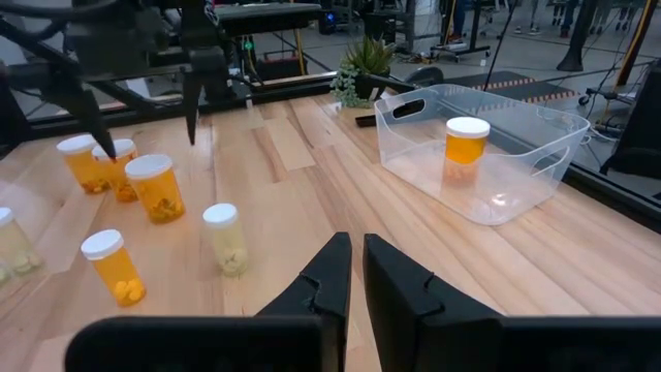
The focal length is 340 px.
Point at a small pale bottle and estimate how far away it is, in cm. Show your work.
Location: (221, 213)
Edge pixels: (212, 244), (242, 234)
Size in the image = √((242 - 212)² + (244 - 234)²) = 32 px
Physical size ≈ 2.6 cm
Distance = focal length × physical size / size in the image = 340 × 2.6 / 32 = 27.6 cm
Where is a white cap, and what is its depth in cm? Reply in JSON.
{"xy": [104, 243], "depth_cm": 25.0}
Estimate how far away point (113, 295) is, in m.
0.271
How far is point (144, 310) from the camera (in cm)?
27.2
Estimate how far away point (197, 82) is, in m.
0.340
